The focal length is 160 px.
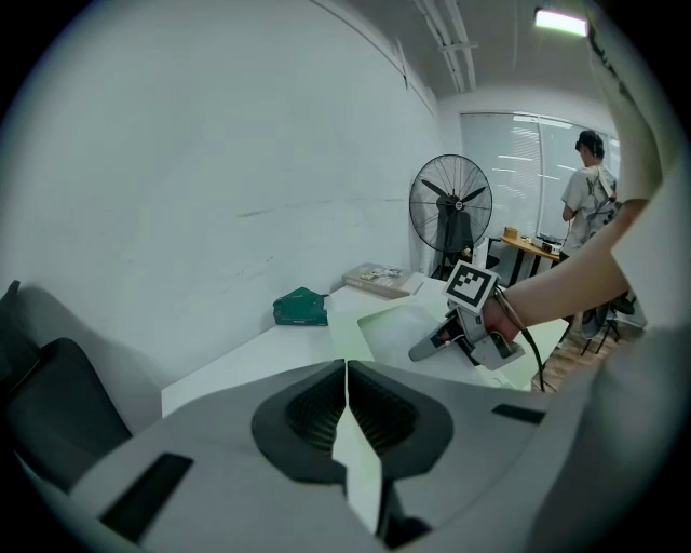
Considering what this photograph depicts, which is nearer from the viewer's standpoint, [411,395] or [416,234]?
[411,395]

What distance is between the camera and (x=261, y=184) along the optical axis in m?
0.38

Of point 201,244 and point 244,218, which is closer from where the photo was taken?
point 201,244

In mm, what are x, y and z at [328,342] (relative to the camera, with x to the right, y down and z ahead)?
(-41, 155, 383)

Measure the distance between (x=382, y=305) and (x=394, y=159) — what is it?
957 mm

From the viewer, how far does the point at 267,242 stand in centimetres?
42.9

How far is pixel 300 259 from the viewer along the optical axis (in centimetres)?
52.7

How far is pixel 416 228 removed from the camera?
1.22 m

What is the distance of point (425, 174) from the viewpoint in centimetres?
103.5

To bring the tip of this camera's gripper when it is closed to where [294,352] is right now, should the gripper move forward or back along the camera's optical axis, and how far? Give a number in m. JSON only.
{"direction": "forward", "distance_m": 0.250}

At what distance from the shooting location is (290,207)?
460 millimetres

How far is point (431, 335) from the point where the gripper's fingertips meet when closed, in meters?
0.19

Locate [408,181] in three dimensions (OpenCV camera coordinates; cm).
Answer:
(47.0, -73.0, 105.7)

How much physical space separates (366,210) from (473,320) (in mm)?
686

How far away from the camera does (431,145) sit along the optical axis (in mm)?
1375

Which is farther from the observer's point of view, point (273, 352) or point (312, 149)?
point (312, 149)

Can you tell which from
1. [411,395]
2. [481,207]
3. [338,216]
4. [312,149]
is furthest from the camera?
[481,207]

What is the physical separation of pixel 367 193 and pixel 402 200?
44.0 centimetres

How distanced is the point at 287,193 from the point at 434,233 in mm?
1291

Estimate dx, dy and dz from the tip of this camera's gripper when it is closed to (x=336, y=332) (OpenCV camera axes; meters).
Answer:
(-0.027, 0.056, 0.222)

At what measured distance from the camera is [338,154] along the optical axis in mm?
539

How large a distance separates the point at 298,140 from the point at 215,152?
0.26 meters

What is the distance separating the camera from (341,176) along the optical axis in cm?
58.0

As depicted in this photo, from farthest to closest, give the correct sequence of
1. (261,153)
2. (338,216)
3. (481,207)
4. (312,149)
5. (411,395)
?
(481,207) → (338,216) → (312,149) → (261,153) → (411,395)

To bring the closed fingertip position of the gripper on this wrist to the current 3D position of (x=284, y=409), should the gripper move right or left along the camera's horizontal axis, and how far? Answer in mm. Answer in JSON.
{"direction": "left", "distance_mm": 30}

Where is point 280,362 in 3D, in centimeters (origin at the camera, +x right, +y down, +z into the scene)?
(-14.9, 18.9, 33.5)

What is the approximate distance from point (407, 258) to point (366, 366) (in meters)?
1.33
